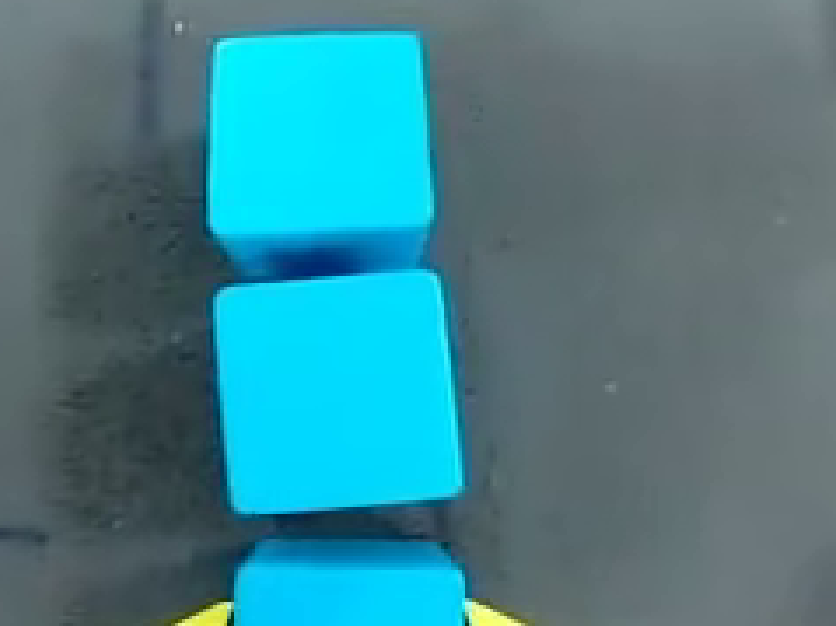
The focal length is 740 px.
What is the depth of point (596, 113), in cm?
12.8
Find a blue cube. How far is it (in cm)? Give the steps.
Pixel: (323, 169)
Endpoints: (211, 153), (428, 153)
Span in the image = 428 - 211 = 217 px
True span ≈ 2.9 cm
Depth = focal length × true span / span in the image = 740 × 2.9 / 217 = 9.9 cm
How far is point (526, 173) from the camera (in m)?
0.127
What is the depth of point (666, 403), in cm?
12.2
